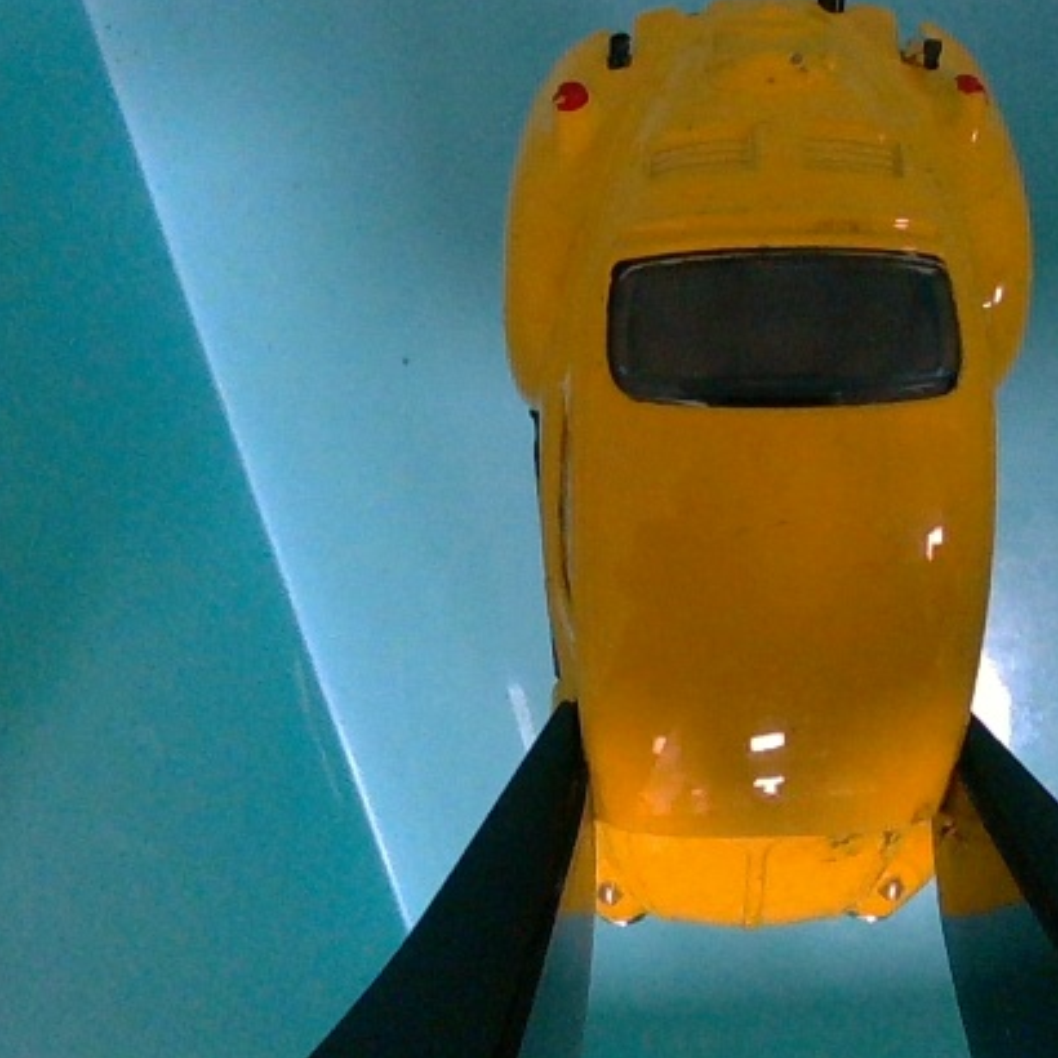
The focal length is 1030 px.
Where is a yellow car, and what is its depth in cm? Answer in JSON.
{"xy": [767, 218], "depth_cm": 7.7}
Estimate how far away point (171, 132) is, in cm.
14.2
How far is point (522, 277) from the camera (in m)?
0.089
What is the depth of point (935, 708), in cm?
8.4
